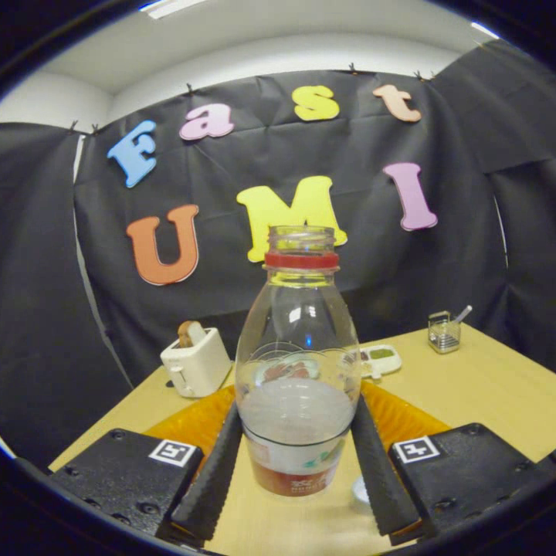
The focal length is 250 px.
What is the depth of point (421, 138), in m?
0.751
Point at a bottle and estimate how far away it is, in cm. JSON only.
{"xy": [298, 377], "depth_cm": 9.4}
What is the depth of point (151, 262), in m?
0.832
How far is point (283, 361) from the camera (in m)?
0.095
